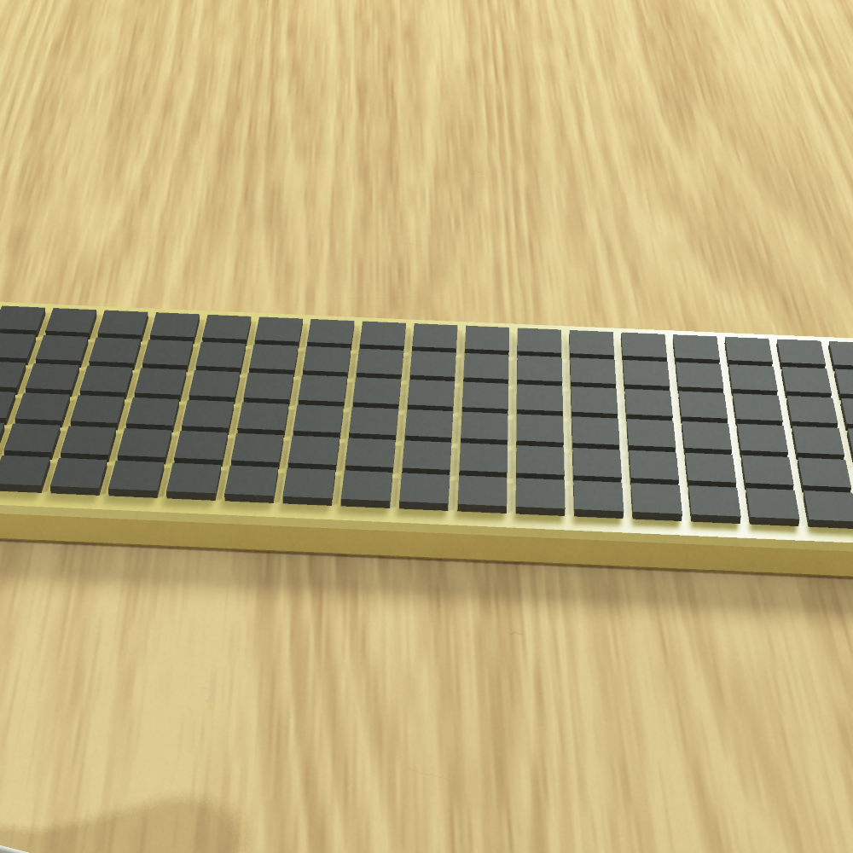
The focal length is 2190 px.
### From where the camera stands, is the surface at 136,480 or the surface at 145,124 closer?
The surface at 136,480.

### Depth to the surface at 514,410, please. Report lengths in cm.
~76.4 cm.

### Estimate the distance between the camera and the surface at 341,560. Report lengths in cm.
~71.4 cm.

### Estimate the distance between the camera and the surface at 463,455. Report lengths in cm.
~73.6 cm.

### What's the straight distance from the surface at 528,468 over to the surface at 292,338 (cm)?
~11.4 cm.

### distance from camera to the surface at 292,338 (cm)?
~79.4 cm.

